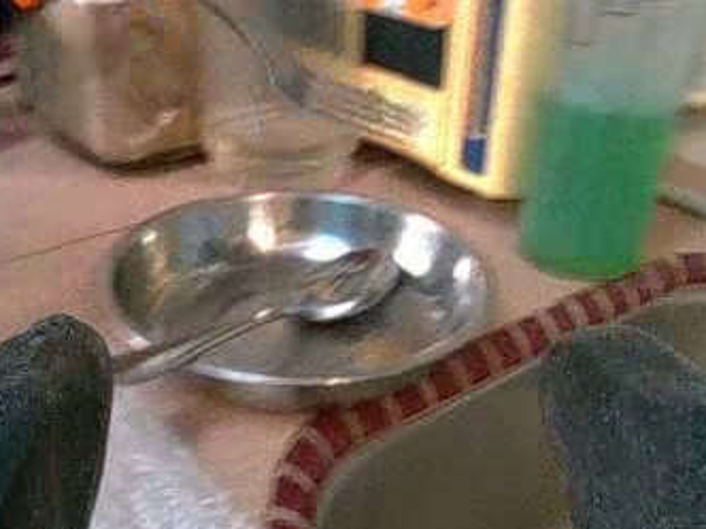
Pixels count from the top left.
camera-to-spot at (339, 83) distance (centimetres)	48.1
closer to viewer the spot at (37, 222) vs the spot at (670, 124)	spot at (670, 124)
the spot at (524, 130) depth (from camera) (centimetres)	42.9
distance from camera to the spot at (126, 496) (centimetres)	25.4
